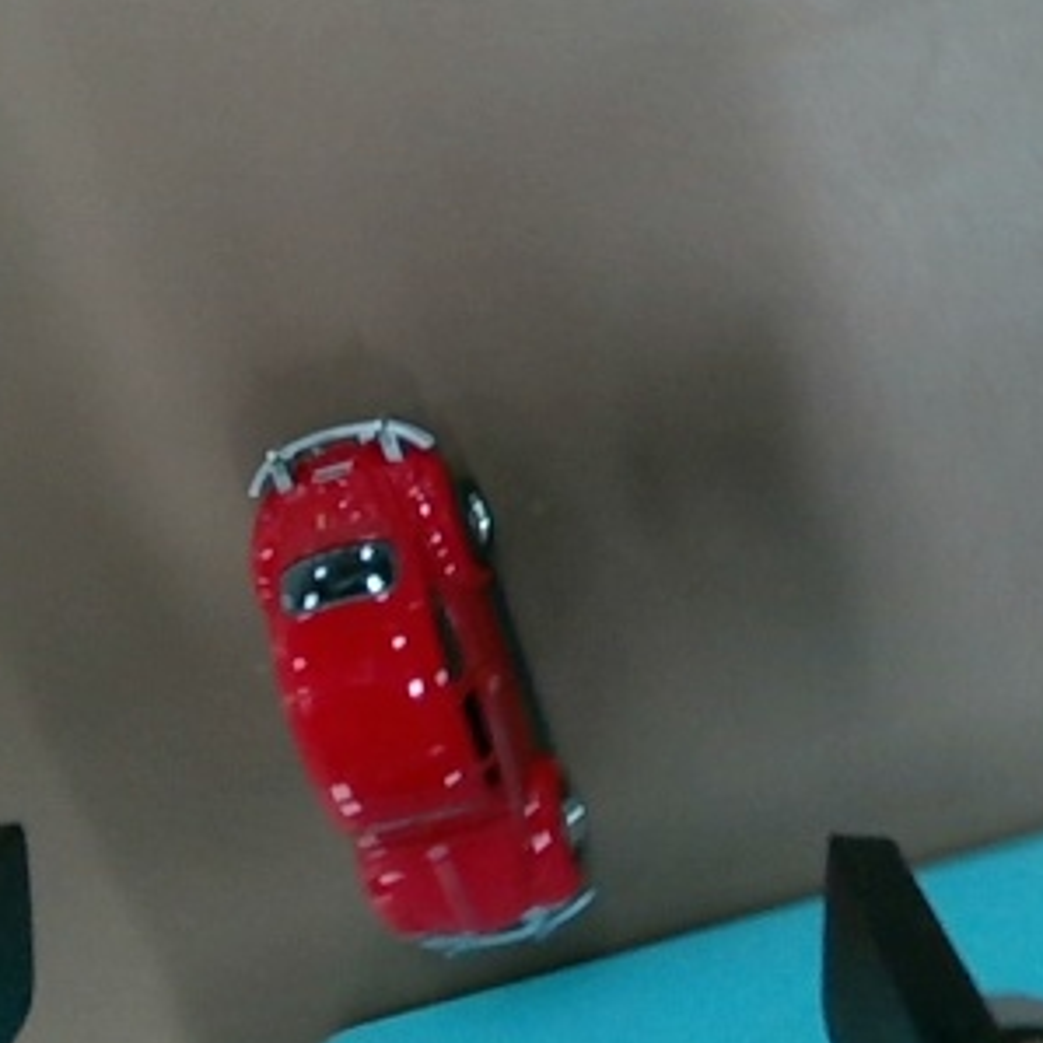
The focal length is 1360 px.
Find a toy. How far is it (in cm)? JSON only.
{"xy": [407, 701], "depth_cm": 24.4}
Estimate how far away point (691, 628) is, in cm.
27.9
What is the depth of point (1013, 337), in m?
0.259
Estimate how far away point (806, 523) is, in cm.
27.2
